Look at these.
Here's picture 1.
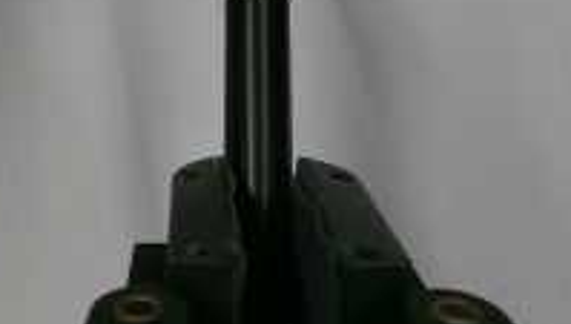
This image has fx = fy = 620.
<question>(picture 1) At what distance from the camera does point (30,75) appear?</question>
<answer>7.7 inches.</answer>
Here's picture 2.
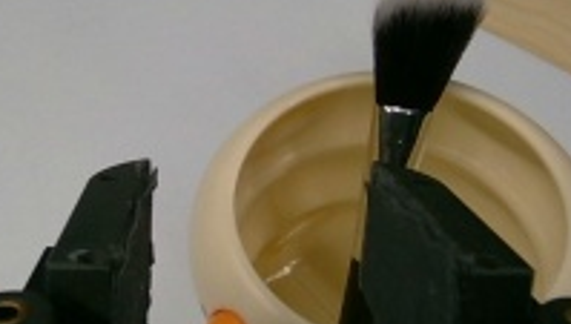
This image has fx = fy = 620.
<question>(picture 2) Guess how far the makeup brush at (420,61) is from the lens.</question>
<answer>6.4 inches.</answer>
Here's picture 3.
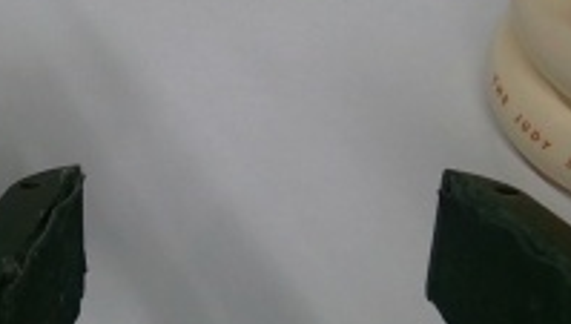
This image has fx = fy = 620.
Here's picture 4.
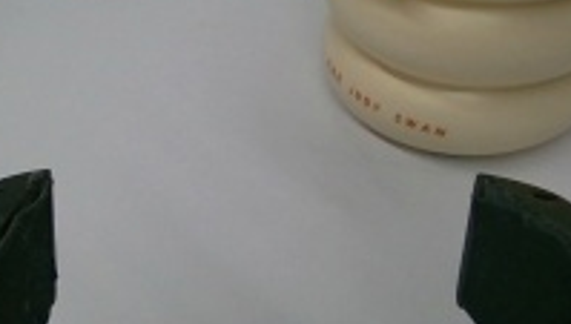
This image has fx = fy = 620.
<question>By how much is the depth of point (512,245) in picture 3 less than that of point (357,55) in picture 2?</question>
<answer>9.3 inches.</answer>
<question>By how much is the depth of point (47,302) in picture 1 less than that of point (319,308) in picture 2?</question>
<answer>2.6 inches.</answer>
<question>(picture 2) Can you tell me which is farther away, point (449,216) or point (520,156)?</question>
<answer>Point (520,156).</answer>
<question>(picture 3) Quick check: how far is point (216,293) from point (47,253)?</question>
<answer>4.7 inches.</answer>
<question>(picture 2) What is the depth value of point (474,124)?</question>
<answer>7.4 inches.</answer>
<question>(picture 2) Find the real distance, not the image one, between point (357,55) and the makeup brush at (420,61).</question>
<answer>6.4 inches.</answer>
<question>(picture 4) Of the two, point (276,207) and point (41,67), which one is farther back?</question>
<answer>Point (41,67).</answer>
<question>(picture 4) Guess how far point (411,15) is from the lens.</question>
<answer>7.4 inches.</answer>
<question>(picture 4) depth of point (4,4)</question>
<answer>12.3 inches.</answer>
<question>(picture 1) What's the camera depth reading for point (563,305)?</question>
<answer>7.2 inches.</answer>
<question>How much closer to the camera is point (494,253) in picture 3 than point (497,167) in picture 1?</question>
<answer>4.4 inches.</answer>
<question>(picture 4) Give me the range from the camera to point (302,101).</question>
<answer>10.0 inches.</answer>
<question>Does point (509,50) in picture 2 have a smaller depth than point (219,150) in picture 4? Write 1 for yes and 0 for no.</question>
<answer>0</answer>
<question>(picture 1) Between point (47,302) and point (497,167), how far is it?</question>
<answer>5.5 inches.</answer>
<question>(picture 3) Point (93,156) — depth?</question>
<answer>8.9 inches.</answer>
